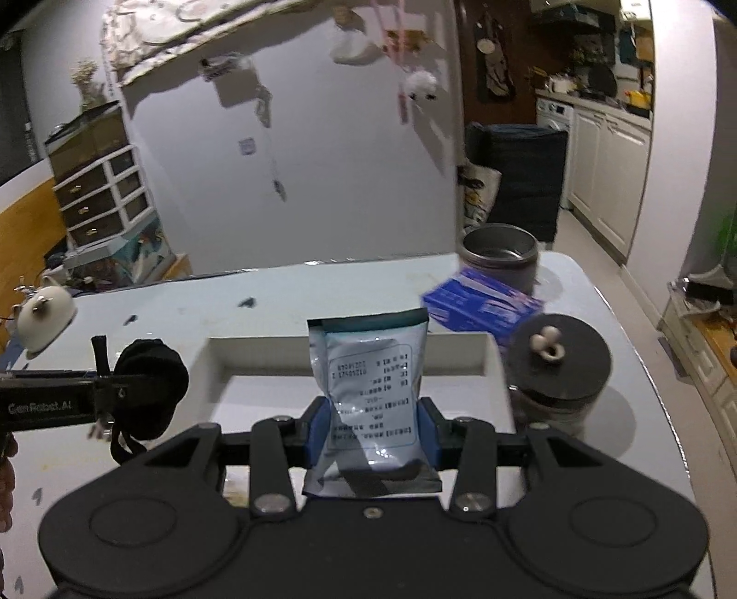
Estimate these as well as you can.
What's the camera depth reading for pixel (271, 343) (centimetres)? Digits only.
=> 36.3
Let me check the distance from pixel (440, 225) to pixel (442, 289). Report lengths in centimetres. Digits only.
=> 83.6
Work out which of pixel (593, 80) and pixel (440, 225) is closer to the camera.
=> pixel (440, 225)
How far away does pixel (442, 289) sit from the point where this was shot (centimetres)? Digits only.
=> 37.8
